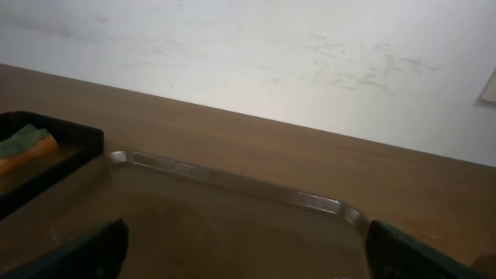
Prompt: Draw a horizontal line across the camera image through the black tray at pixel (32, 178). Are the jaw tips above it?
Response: no

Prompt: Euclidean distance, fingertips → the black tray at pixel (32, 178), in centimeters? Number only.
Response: 32.6

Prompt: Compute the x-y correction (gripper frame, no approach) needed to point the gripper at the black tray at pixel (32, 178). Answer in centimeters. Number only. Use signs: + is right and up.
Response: -25.7, -9.6

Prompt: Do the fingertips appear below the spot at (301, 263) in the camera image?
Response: no

